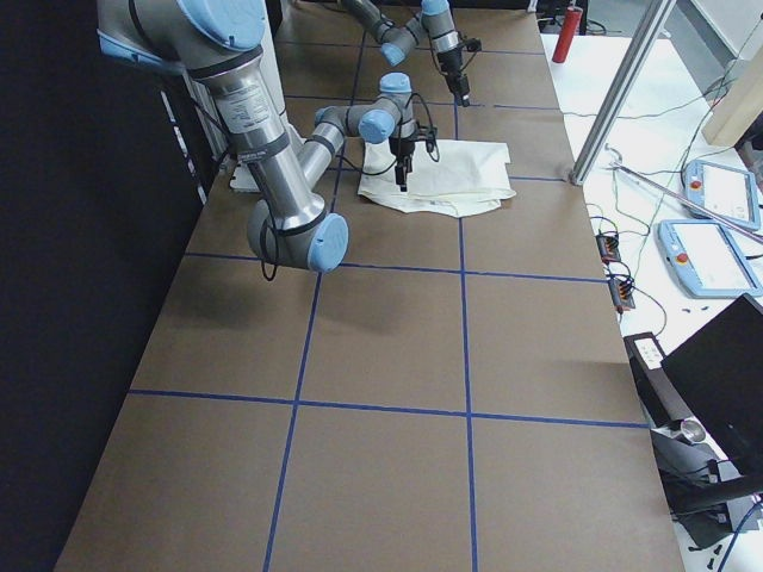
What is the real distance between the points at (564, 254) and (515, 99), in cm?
76.7
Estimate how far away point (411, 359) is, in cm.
108.2
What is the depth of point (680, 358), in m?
0.968
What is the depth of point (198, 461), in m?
0.945
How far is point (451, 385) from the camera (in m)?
1.042
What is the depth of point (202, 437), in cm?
97.0
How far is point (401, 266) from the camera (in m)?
1.244
